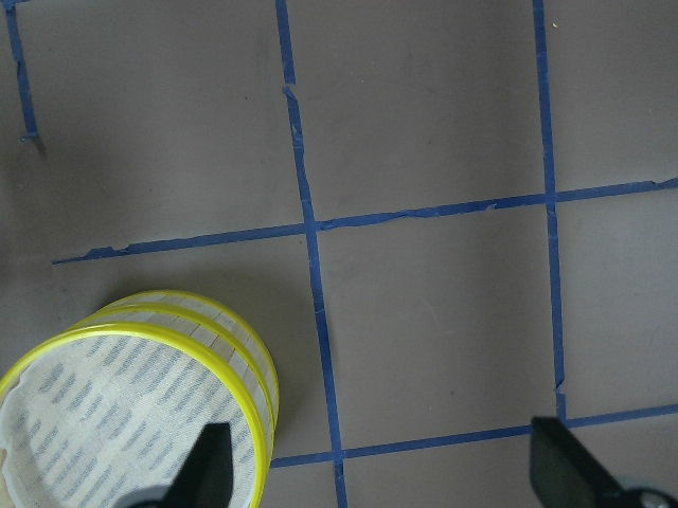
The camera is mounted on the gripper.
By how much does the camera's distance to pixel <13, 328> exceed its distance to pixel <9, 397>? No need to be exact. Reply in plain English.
Looks like 10 centimetres.
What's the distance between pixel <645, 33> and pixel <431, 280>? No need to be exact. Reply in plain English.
Approximately 31 centimetres.
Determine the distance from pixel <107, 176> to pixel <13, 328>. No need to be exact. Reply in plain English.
Best guess: 18 centimetres.
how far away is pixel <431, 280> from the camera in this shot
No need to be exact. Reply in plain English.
I'd say 49 centimetres.
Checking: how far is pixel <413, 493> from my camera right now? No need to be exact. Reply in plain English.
52 centimetres, roughly.
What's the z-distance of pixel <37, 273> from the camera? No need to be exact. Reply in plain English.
Maybe 47 centimetres.
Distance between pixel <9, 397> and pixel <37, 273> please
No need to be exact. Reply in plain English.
Just about 14 centimetres.
